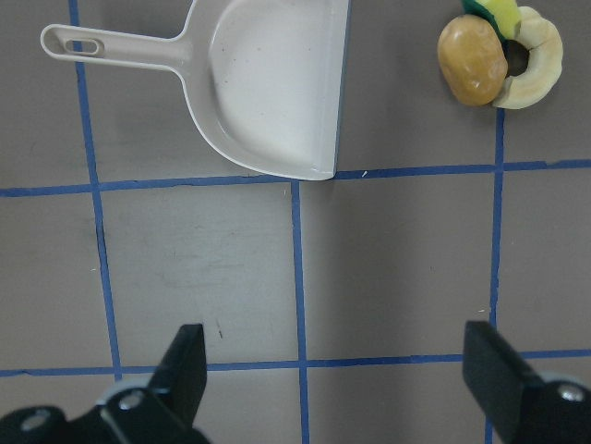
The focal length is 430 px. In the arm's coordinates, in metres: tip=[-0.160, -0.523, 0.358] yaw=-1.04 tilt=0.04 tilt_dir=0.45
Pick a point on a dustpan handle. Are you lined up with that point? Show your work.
Dustpan handle: pixel (173, 53)
Going straight down, the gripper lands at: (318, 202)
Offset right in the image ≈ -0.143 m
Offset up in the image ≈ 0.158 m
Image right, in the arm's axes = (cos(yaw), sin(yaw)) = (cos(-1.04), sin(-1.04)) = (0.506, -0.862)
Image up, in the arm's axes = (-sin(yaw), cos(yaw)) = (0.862, 0.506)
Move = offset right × image right + offset up × image up = -0.143 × (0.506, -0.862) + 0.158 × (0.862, 0.506) = (0.064, 0.203) m
Target = tip + move = (-0.160, -0.523) + (0.064, 0.203) = (-0.096, -0.320) m
Distance to move = √(0.064² + 0.203²) = 0.213 m
Lined up (within 0.02 m)? 0.213 ≥ 0.02, so no
